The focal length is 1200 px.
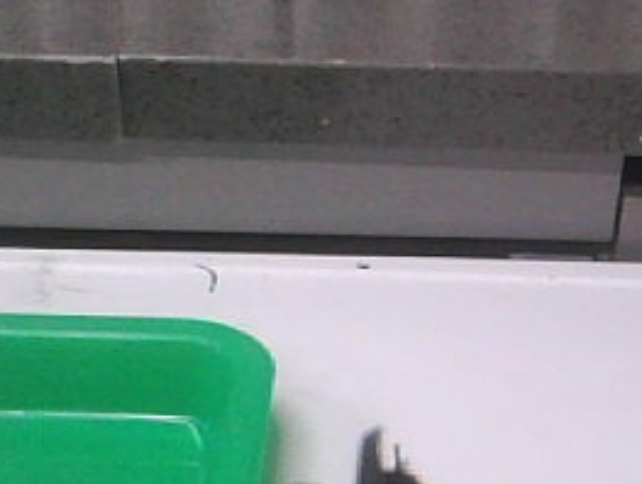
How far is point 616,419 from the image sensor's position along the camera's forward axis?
0.44 metres

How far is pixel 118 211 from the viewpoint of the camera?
561 millimetres

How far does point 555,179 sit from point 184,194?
17.0 centimetres

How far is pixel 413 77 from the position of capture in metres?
0.51

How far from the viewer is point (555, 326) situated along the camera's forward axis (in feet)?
1.65

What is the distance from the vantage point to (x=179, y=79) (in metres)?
0.52

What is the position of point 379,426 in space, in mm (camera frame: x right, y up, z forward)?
(21, -68, 440)

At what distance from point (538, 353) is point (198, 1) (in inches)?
9.68

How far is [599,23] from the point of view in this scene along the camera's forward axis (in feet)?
1.88

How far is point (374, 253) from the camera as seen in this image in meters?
0.57

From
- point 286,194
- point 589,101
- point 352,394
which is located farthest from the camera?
point 286,194

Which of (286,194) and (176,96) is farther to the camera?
(286,194)

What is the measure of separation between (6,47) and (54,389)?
0.17 meters

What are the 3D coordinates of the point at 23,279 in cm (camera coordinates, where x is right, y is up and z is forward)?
(-13.2, -1.7, 53.4)

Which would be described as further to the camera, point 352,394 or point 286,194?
point 286,194

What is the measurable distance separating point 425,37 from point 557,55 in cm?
6.0

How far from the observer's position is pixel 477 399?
17.91 inches

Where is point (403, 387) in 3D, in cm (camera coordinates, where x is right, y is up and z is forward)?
(3.2, -5.6, 46.3)

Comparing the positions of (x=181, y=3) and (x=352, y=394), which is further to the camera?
(x=181, y=3)

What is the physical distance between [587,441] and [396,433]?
0.07m

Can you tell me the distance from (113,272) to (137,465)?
0.481 feet

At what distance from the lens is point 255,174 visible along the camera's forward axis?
547 mm

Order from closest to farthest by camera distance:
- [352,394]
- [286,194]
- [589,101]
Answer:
[352,394], [589,101], [286,194]
